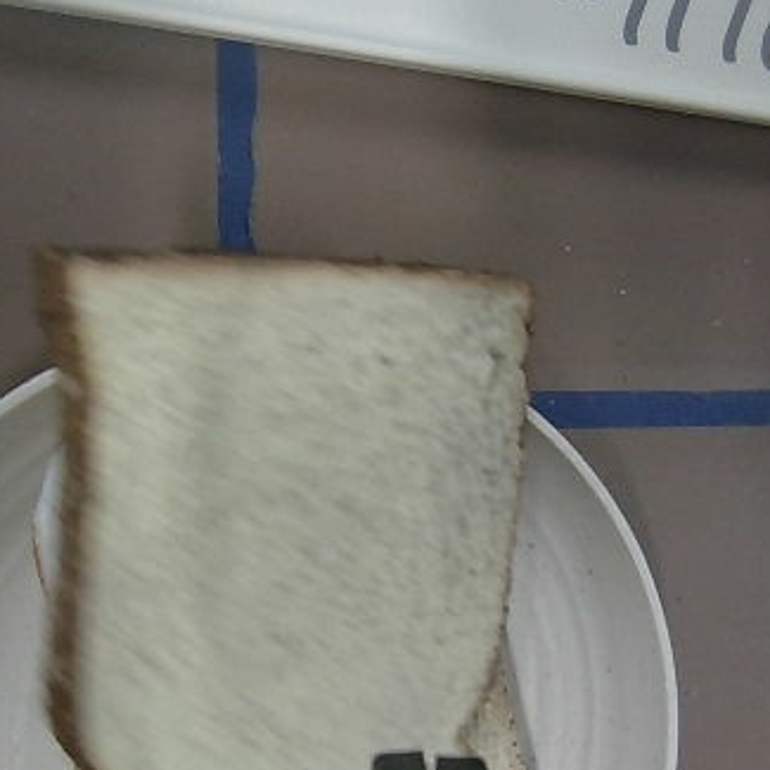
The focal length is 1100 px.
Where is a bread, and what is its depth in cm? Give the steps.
Position in the image: (290, 448)
Endpoints: (56, 590), (508, 586)
Apparent span = sqrt((508 - 56)^2 + (590 - 586)^2) = 452 px
True span: about 9.2 cm
Depth = focal length * true span / apparent span = 1100 * 9.2 / 452 = 22.4 cm
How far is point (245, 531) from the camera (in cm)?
21.3
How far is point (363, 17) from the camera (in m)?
0.273
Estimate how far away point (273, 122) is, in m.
0.270
